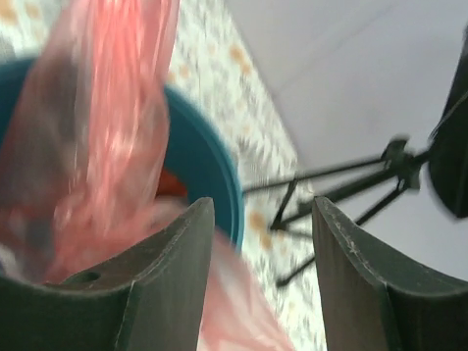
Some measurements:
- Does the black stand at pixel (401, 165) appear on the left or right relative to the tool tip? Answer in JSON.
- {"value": "right"}
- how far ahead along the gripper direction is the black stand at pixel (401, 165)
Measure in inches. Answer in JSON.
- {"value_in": 8.7}
